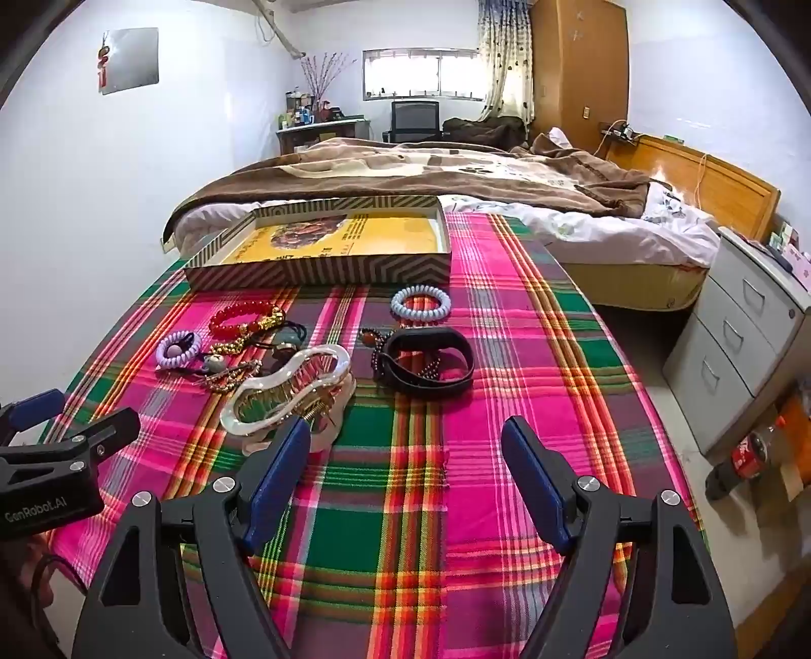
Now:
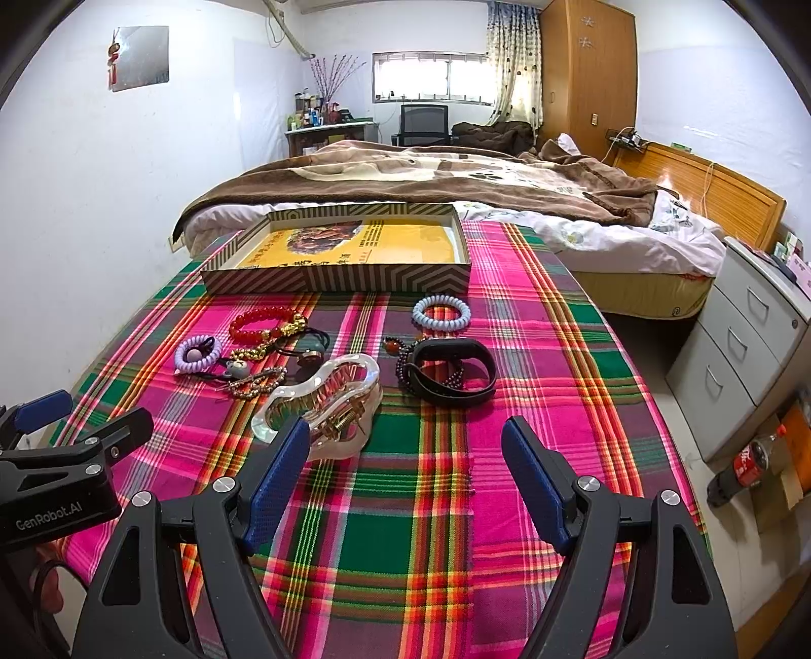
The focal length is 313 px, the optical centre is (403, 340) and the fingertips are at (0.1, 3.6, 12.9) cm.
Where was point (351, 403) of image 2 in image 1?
[318, 393]
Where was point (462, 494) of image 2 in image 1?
[435, 489]
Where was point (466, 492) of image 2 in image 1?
[440, 487]
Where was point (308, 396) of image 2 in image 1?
[278, 388]
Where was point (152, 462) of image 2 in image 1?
[132, 457]
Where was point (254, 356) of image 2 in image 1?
[232, 350]
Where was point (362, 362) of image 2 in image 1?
[333, 353]
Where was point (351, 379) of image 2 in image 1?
[324, 371]
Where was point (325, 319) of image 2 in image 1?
[304, 312]
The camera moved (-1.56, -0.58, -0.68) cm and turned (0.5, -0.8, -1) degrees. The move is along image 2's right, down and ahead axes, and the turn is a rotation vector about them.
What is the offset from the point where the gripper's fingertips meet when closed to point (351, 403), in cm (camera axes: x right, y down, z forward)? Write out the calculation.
Match in image 1: (318, 393)
Lens distortion: too large to triangulate
Estimated depth ≈ 17.9 cm
Right of the camera = (x − centre x) × depth / focal length = (351 − 403) × 17.9 / 313 = -3.0 cm
Down from the camera = (y − centre y) × depth / focal length = (403 − 340) × 17.9 / 313 = 3.6 cm
From the fingertips = (right, down, depth) − fingertips = (-3.0, 3.6, 17.9) − (0.1, 3.6, 12.9) = (-3.1, 0.0, 5.0) cm
Between the fingers? no
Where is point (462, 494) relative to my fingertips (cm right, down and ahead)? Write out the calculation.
Match in image 1: (435, 489)
Lens distortion: too large to triangulate
Estimated depth ≈ 16.4 cm
Right of the camera ≈ 3.4 cm
Down from the camera ≈ 9.0 cm
From the fingertips = (right, down, depth) − fingertips = (3.4, 9.0, 16.4) − (0.1, 3.6, 12.9) = (3.3, 5.4, 3.5) cm
Between the fingers? no
